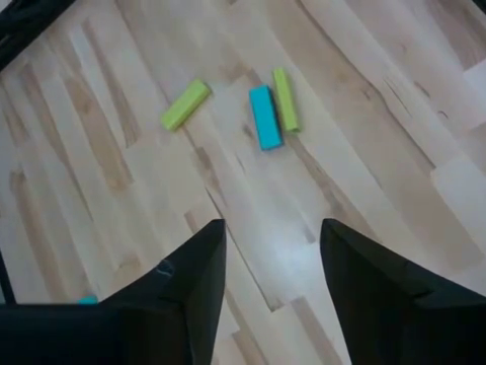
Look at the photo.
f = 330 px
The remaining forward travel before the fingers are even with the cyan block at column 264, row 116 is 11.6 inches.
